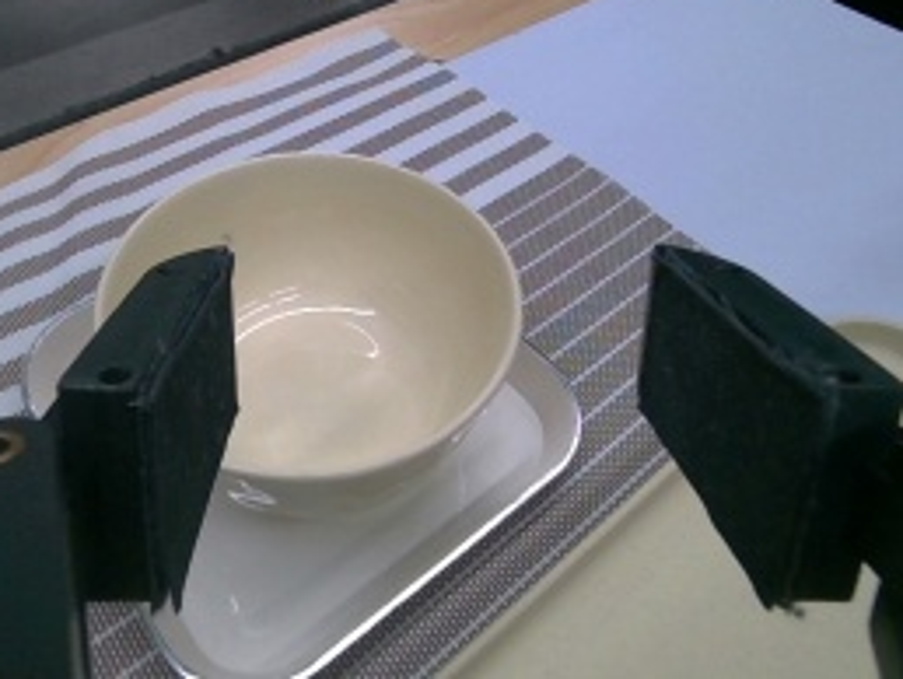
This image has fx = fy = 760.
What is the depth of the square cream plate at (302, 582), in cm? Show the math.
Actual span ~ 14.3 cm
Edges: (155, 638), (578, 427)
Span in pixels = sqrt((578 - 155)**2 + (638 - 427)**2) = 473 px
Distance from the camera = focal length * actual span / span in pixels = 760 * 14.3 / 473 = 23.0 cm
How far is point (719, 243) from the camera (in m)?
0.333
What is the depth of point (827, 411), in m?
0.067
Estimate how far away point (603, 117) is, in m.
0.393
